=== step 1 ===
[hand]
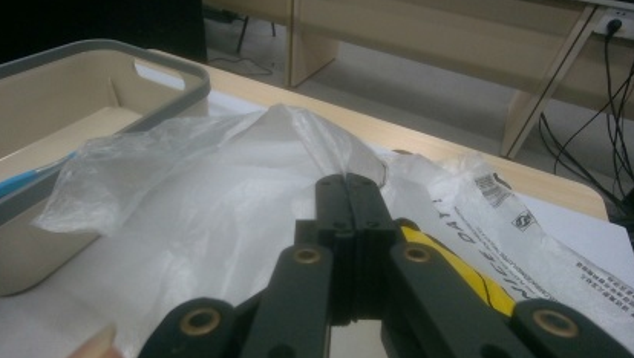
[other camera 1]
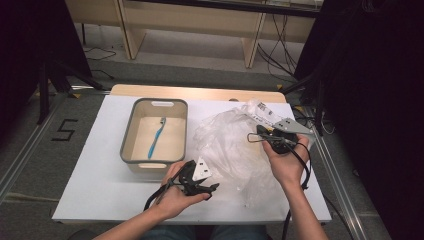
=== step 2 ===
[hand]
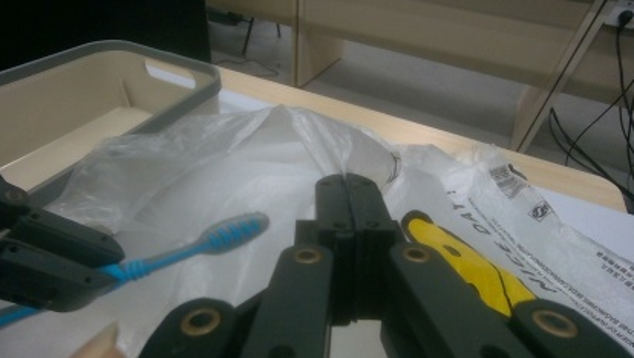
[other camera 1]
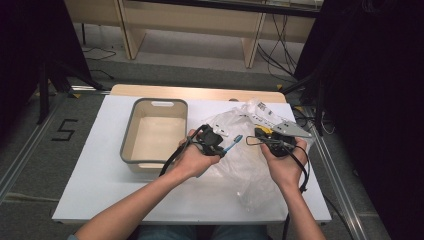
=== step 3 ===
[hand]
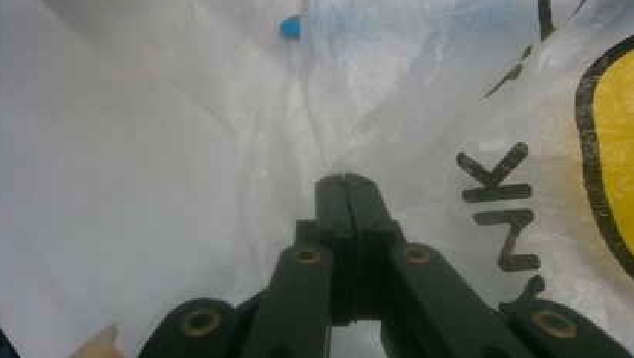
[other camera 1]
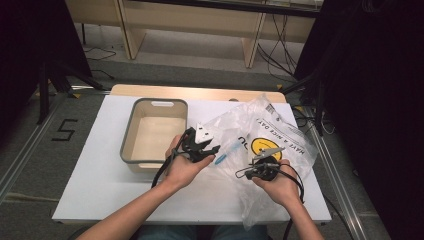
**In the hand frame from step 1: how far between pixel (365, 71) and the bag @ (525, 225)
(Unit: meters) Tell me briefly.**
Taking depth into account, pixel (365, 71) and the bag @ (525, 225) are 2.09 m apart.

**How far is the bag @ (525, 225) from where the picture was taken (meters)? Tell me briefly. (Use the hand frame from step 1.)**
In camera coordinates, the bag @ (525, 225) has a depth of 0.31 m.

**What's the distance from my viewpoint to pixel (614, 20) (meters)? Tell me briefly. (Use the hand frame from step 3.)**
Pixel (614, 20) is at a depth of 0.17 m.

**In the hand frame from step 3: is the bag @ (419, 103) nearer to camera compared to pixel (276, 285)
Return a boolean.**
false

